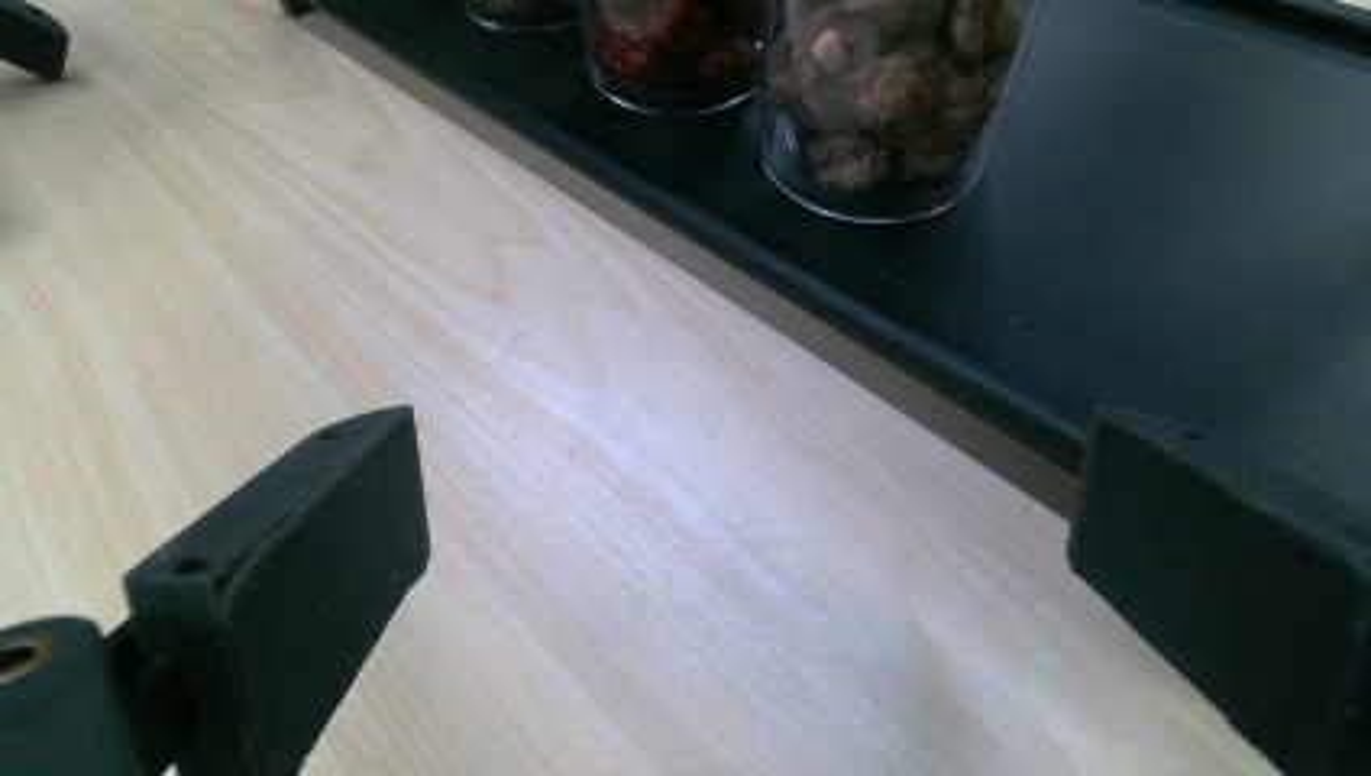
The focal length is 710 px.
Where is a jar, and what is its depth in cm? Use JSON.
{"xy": [887, 79], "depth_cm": 16.0}
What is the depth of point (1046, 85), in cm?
22.0
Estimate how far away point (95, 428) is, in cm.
17.5
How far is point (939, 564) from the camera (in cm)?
14.4
